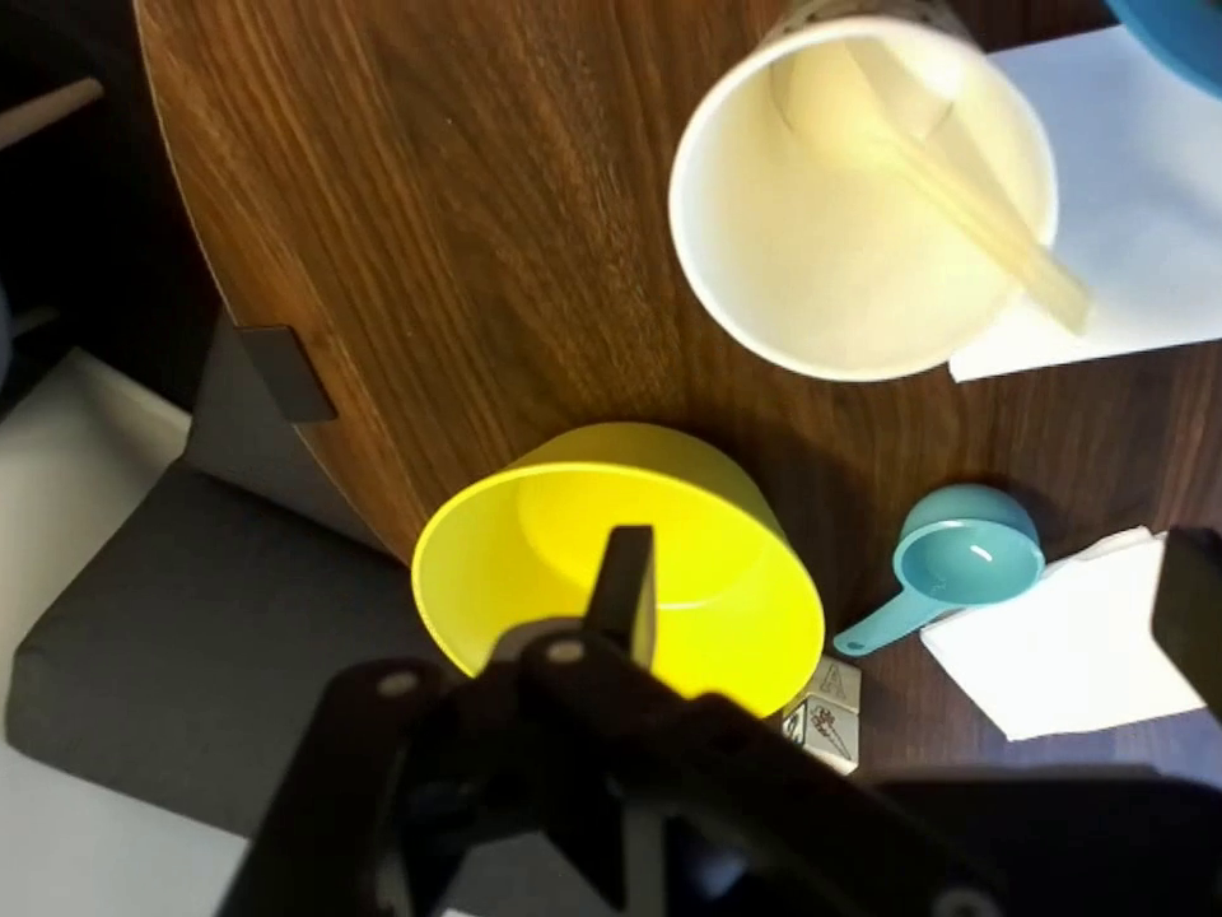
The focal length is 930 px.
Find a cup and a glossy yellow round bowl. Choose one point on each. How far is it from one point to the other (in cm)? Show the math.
Cup: at (968, 558), depth ≈ 40.9 cm
Glossy yellow round bowl: at (509, 549), depth ≈ 44.5 cm
Gap across the image ≈ 20.9 cm
Depth gap = 44.5 - 40.9 = 3.6 cm
Straight-line distance = √(gap across the image² + depth gap²) = √(20.9² + 3.6²) = 21.2 cm
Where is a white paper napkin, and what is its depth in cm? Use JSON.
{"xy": [1176, 163], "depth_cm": 31.6}
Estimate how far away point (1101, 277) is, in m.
0.34
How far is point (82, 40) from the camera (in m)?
1.45
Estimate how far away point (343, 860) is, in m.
0.08
